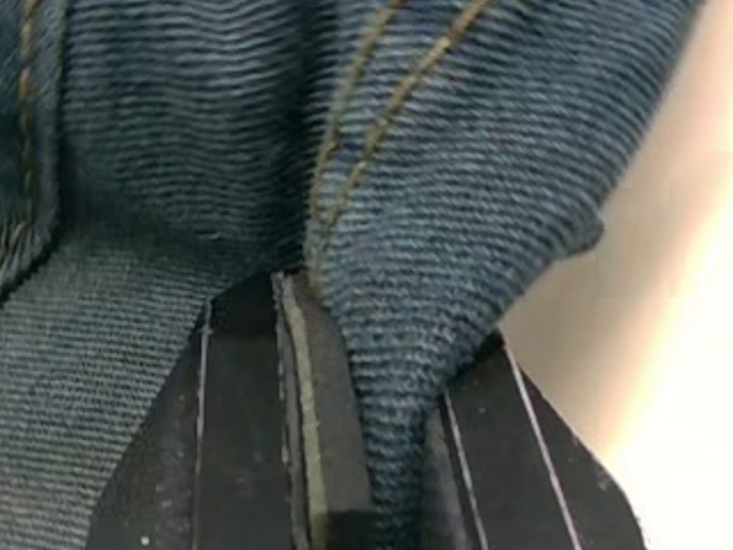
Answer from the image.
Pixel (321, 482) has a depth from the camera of 64 mm.
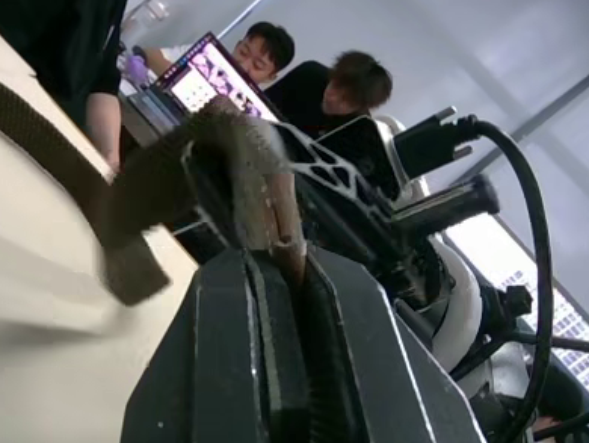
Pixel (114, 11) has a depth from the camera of 943 mm.
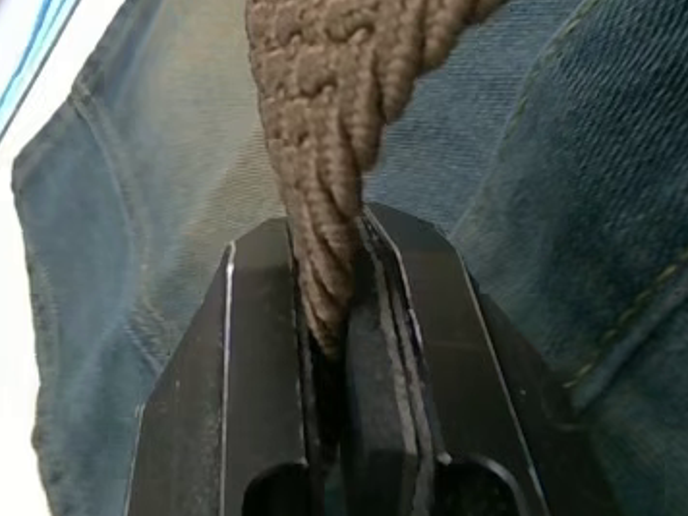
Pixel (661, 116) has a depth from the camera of 107 mm.
